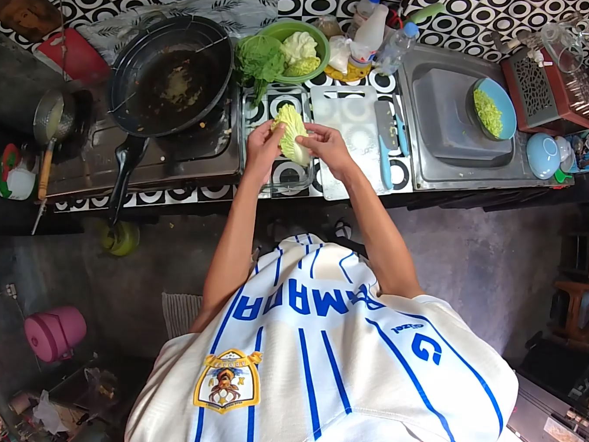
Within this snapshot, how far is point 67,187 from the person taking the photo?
1.938 ft

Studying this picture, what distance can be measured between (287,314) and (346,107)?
609 mm

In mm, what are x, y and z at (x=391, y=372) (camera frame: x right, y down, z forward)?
(88, 139, 205)

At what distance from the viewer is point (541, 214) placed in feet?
5.390

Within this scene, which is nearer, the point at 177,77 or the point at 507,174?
the point at 177,77

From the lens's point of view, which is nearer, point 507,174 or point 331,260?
point 331,260

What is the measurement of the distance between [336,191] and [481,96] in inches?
23.09

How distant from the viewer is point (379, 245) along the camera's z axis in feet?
1.575

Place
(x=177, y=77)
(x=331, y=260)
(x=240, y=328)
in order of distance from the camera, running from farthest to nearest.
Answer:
(x=177, y=77), (x=331, y=260), (x=240, y=328)

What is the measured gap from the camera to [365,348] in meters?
0.236

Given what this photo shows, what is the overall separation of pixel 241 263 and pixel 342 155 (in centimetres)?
28.8

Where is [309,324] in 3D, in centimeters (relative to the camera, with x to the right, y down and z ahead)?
(1.7, 12.1, 29.8)

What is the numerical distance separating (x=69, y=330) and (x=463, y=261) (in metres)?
2.959

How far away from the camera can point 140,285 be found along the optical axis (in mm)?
1449

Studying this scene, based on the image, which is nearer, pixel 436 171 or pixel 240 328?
pixel 240 328

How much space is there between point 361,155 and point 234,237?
1.413 ft

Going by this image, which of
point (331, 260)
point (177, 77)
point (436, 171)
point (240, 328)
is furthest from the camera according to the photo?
point (436, 171)

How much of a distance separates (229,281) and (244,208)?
0.443 ft

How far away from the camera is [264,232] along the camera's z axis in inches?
60.59

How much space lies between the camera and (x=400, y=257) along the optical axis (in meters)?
0.464

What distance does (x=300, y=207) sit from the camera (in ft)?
4.928

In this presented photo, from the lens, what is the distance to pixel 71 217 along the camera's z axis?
1.348 metres

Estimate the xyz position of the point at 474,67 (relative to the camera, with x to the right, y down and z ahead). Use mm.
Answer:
(687, -567, 715)
